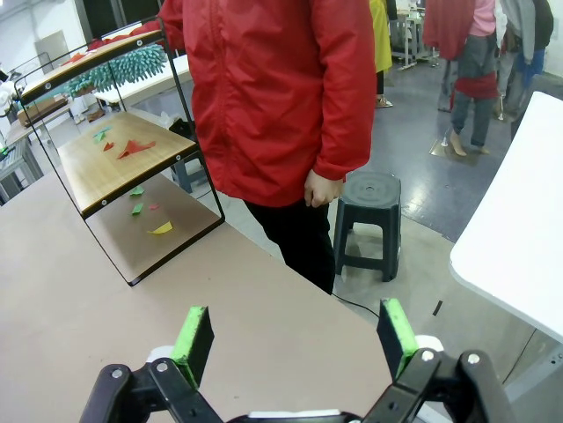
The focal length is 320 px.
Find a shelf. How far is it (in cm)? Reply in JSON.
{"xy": [114, 159], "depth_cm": 48.8}
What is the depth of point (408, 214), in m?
1.760
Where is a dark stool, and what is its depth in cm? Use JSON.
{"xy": [369, 220], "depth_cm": 128.6}
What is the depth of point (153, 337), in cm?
40.5
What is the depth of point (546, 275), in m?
0.361
